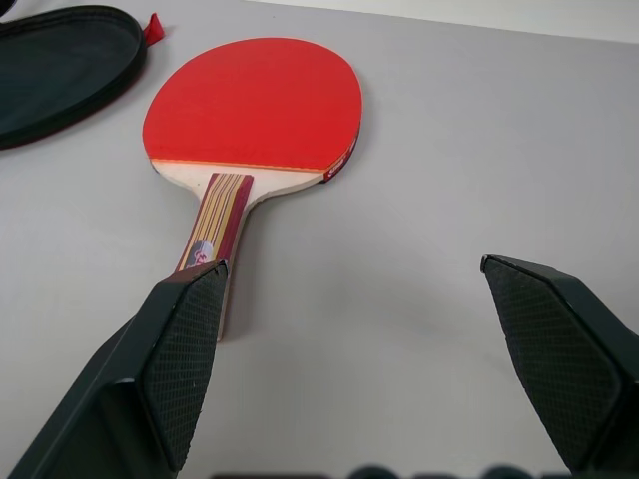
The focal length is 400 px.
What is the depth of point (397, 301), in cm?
20.2
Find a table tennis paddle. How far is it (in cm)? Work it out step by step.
Position in the image: (256, 120)
Endpoints: (159, 171), (360, 121)
Apparent span = sqrt((360 - 159)^2 + (171 - 121)^2) = 207 px
Physical span: about 13.3 cm
Distance = focal length * physical span / apparent span = 400 * 13.3 / 207 = 25.7 cm
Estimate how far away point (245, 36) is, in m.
0.370
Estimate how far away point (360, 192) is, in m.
0.248
